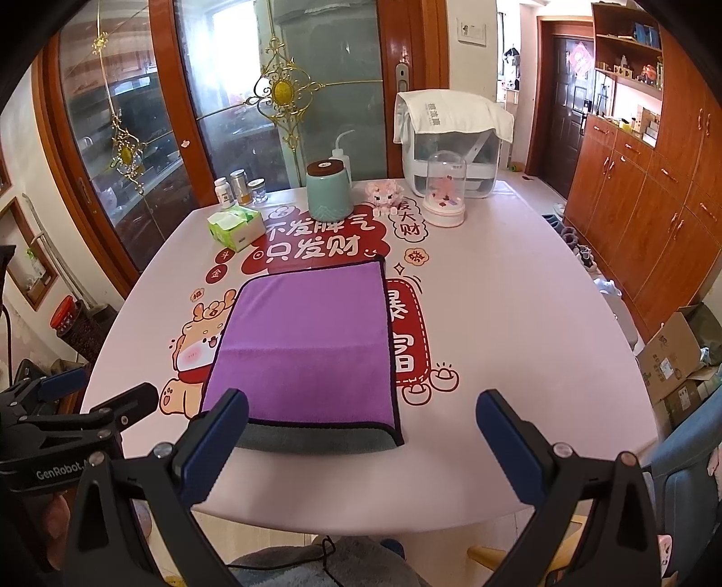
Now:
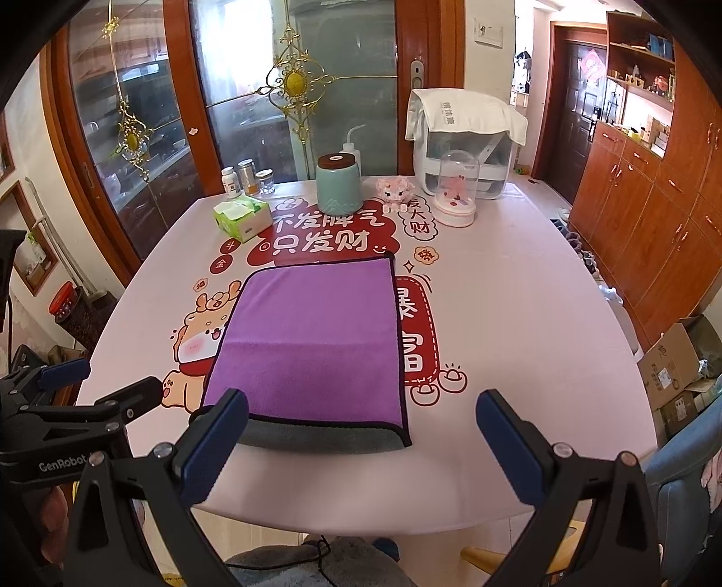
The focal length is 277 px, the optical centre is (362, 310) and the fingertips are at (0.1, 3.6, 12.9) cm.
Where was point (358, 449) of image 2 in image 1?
[353, 450]
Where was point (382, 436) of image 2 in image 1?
[375, 436]
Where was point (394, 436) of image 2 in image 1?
[386, 436]
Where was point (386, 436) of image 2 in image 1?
[379, 435]
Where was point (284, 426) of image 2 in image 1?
[280, 429]
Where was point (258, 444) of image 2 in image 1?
[255, 447]
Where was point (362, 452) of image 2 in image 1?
[357, 452]
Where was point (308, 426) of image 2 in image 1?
[303, 428]
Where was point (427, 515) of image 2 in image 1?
[425, 514]
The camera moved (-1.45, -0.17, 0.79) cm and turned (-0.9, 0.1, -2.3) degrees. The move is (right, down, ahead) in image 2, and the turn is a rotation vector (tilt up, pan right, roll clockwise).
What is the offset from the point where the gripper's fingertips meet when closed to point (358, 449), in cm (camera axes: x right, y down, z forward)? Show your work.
Same point in image 1: (353, 450)
Lens distortion: too large to triangulate
Depth ≈ 29.7 cm
Right of the camera ≈ -0.4 cm
Down from the camera ≈ 16.4 cm
From the fingertips = (right, down, depth) - fingertips = (-0.4, 16.4, 29.7) - (0.1, 3.6, 12.9) = (-0.5, 12.8, 16.8) cm
Between the fingers? no
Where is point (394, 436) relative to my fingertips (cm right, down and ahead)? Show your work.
Same point in image 1: (386, 436)
Lens distortion: small
With the camera's turn undone = (386, 436) rotated by (0.9, -0.1, 2.3) degrees = (380, 432)
Shift in x = 380 - 394 = -14 px
Pixels from centre = 380 - 362 = 18 px
Depth = (focal length * move right - pixels from centre * move ahead) / shift = (277 * (-1.45) - 18 * 0.79) / (-14) = (-401.65 - 14.22) / (-14) = -415.87 / (-14) = 29.7 cm
Right of the camera ≈ 3.7 cm
Down from the camera ≈ 14.6 cm
From the fingertips = (right, down, depth) - fingertips = (3.7, 14.6, 29.7) - (0.1, 3.6, 12.9) = (3.6, 11.0, 16.8) cm
Between the fingers? no
